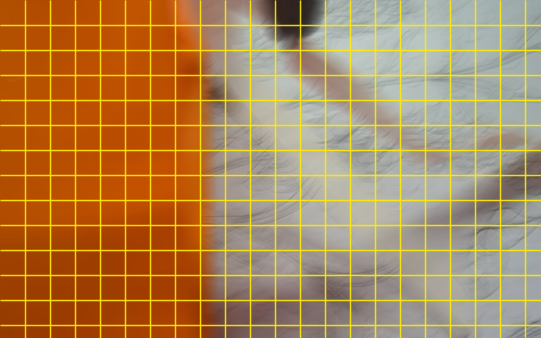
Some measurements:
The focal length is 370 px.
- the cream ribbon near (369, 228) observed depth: 23 cm.
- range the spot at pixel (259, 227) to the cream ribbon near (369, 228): 7 cm.
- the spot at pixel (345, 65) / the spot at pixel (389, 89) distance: 3 cm.
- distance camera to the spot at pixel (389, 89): 25 cm.
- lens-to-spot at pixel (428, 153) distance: 24 cm.
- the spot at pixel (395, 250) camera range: 23 cm.
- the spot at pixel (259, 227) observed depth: 23 cm.
